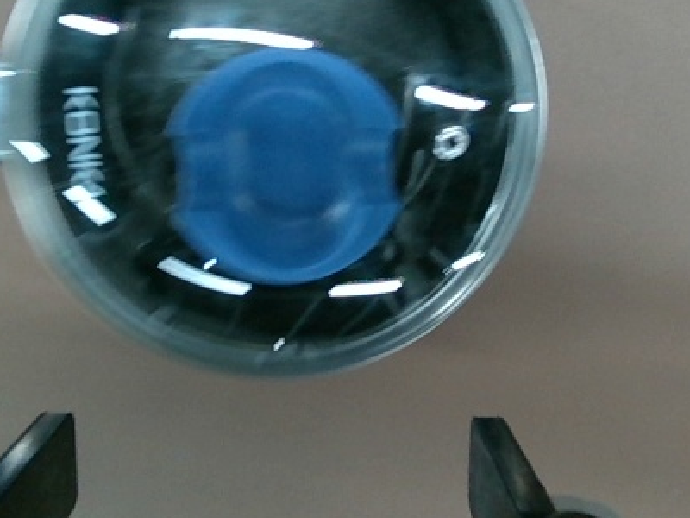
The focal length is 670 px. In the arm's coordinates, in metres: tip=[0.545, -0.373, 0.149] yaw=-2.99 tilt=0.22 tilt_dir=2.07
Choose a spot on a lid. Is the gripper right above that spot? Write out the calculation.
Lid: pixel (271, 121)
Going straight down, the gripper lands at: (269, 217)
Offset right in the image: about 0.003 m
Offset up in the image: about 0.070 m
Image right, in the arm's axes = (cos(yaw), sin(yaw)) = (cos(-2.99), sin(-2.99)) = (-0.989, -0.151)
Image up, in the arm's axes = (-sin(yaw), cos(yaw)) = (0.151, -0.989)
Move = offset right * image right + offset up * image up = 0.003 * (-0.989, -0.151) + 0.070 * (0.151, -0.989) = (0.008, -0.070) m
New position = tip + move = (0.545, -0.373) + (0.008, -0.070) = (0.553, -0.443) m
Length of the move = sqrt(0.008^2 + (-0.070)^2) = 0.070 m
Lined up (within 0.02 m)? 0.070 >= 0.02, so no
